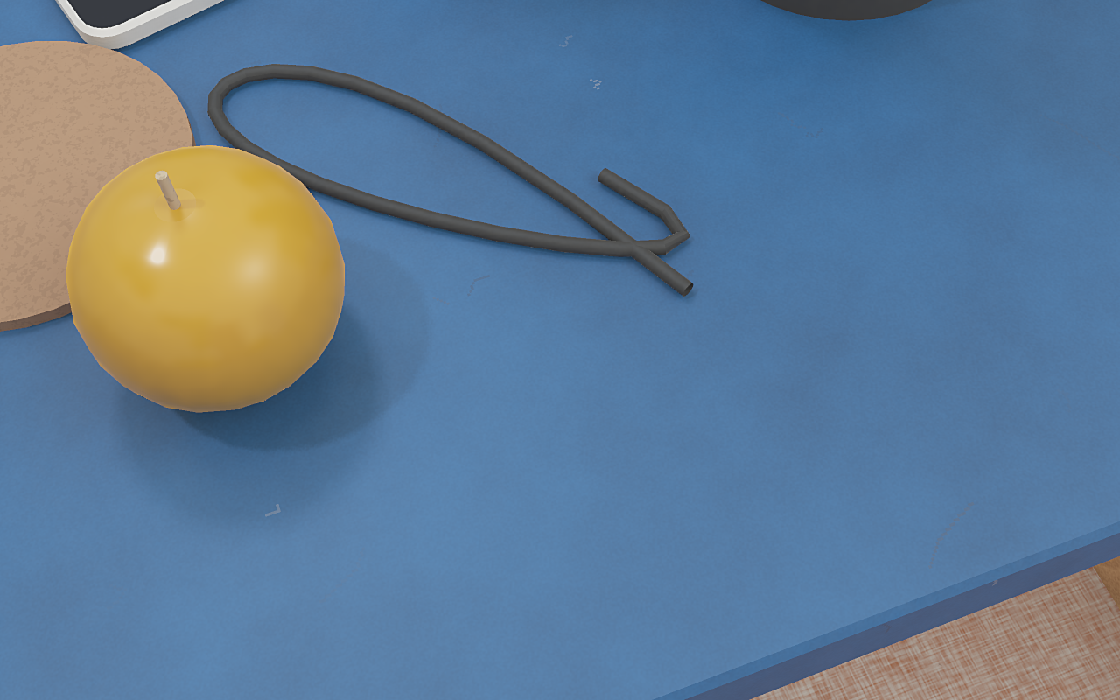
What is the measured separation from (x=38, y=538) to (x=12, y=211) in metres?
0.10

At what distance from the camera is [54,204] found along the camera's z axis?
0.33 meters

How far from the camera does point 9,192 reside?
330 millimetres

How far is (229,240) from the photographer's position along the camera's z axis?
259mm

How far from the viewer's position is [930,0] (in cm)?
36.7

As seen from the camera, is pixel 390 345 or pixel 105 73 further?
pixel 105 73

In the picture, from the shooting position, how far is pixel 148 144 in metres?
0.34

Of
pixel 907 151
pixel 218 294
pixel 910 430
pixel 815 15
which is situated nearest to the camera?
pixel 218 294

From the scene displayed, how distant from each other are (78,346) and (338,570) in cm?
9.3

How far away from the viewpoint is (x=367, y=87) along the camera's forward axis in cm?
34.8

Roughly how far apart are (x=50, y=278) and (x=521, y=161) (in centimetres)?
12.7

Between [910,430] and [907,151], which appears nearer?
[910,430]

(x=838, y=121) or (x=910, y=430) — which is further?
(x=838, y=121)

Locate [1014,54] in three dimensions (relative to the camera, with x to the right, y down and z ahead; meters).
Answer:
(0.133, -0.086, 0.356)

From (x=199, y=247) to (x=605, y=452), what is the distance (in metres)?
0.10

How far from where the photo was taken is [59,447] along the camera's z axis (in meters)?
0.29

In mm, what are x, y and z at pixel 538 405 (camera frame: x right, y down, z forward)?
(-5, 14, 300)

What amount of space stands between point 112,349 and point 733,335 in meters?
0.15

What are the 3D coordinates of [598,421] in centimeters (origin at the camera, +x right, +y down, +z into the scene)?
(0.9, 1.7, 29.7)

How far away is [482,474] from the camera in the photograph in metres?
0.29

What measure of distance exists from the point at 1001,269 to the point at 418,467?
15.9cm

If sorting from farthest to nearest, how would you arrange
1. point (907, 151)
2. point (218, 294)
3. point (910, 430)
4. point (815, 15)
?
point (815, 15) → point (907, 151) → point (910, 430) → point (218, 294)

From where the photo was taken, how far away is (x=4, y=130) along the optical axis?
341 millimetres
